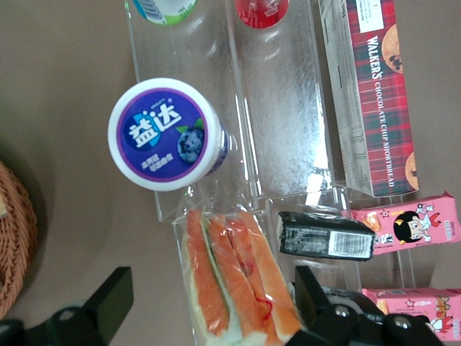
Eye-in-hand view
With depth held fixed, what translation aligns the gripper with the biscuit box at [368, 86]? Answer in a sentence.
Shift it 5.0 in to the right and 4.6 in up.
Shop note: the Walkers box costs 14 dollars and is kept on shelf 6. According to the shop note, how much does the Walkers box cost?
14 dollars
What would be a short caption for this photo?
Packaged snacks beside clear trays
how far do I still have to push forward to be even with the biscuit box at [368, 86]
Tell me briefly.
4.1 in or so.
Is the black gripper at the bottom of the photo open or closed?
The gripper is open, with its two jaws apart.
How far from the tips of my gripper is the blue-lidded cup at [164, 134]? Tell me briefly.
About 3.1 in from the blue-lidded cup at [164, 134].
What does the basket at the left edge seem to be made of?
It seems to be made of woven wicker or a similar material.
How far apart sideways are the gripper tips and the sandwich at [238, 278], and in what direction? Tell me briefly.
Best guess: 0.5 in to the right.
